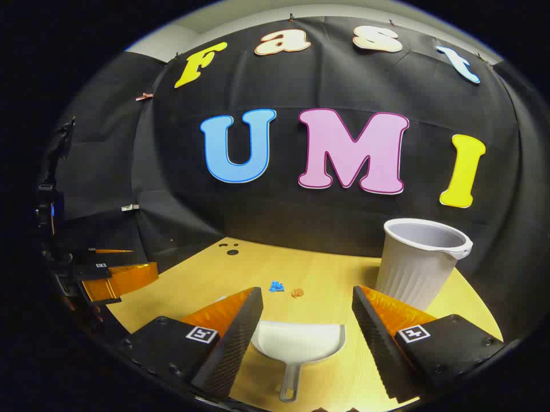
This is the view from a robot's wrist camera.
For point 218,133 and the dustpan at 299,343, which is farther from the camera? Point 218,133 is further.
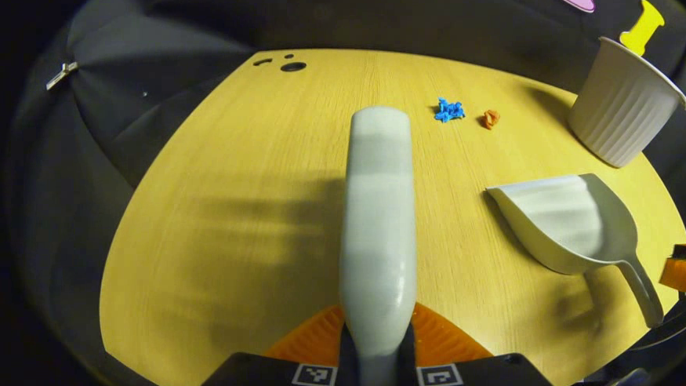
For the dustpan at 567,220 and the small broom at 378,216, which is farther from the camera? The dustpan is further.
